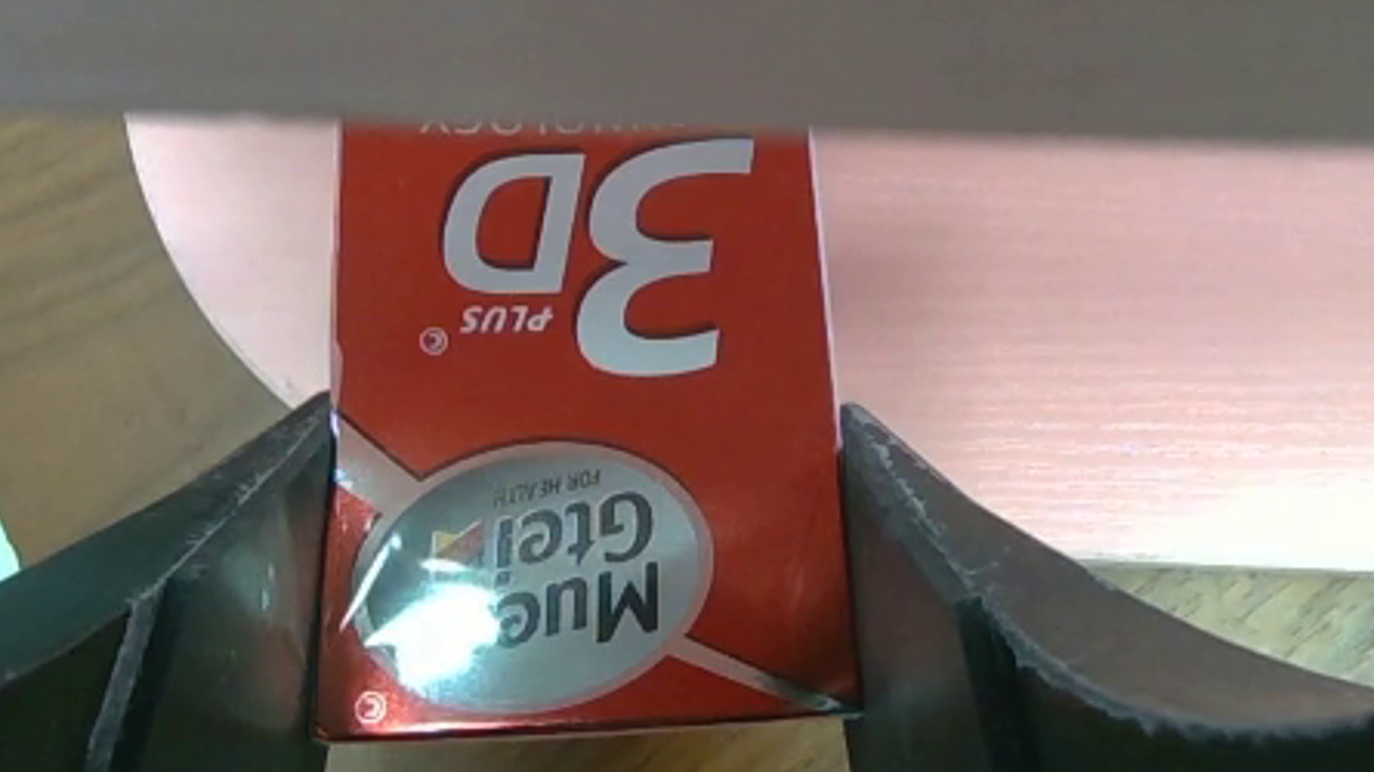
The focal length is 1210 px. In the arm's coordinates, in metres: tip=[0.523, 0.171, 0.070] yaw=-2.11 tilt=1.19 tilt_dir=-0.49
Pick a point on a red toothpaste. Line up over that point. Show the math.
Red toothpaste: pixel (585, 529)
Going straight down, the gripper lands at: (595, 431)
Error right in the image: about 0.002 m
Error up in the image: about -0.013 m
Image right, in the arm's axes = (cos(yaw), sin(yaw)) = (cos(-2.11), sin(-2.11)) = (-0.513, -0.858)
Image up, in the arm's axes = (-sin(yaw), cos(yaw)) = (0.858, -0.513)
Move = error right * image right + error up * image up = 0.002 * (-0.513, -0.858) + (-0.013) * (0.858, -0.513) = (-0.012, 0.005) m
New position = tip + move = (0.523, 0.171) + (-0.012, 0.005) = (0.511, 0.176) m
Distance to move = sqrt((-0.012)^2 + 0.005^2) = 0.013 m
Lined up before moving (within 0.02 m)? 0.013 < 0.02, so yes
